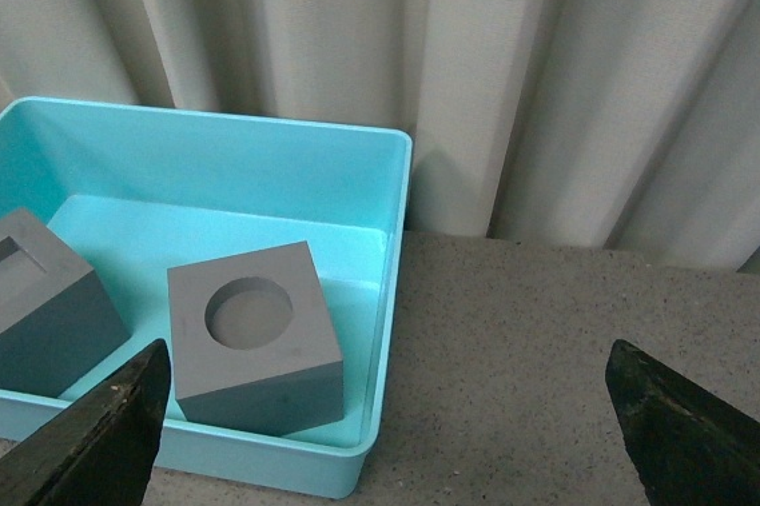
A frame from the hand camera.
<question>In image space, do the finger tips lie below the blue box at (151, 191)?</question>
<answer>yes</answer>
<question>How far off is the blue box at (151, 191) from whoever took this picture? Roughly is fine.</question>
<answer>475 mm</answer>
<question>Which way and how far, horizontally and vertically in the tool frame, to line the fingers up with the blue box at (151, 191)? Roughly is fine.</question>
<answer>left by 173 mm and down by 135 mm</answer>
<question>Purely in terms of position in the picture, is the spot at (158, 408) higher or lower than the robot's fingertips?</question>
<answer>lower</answer>
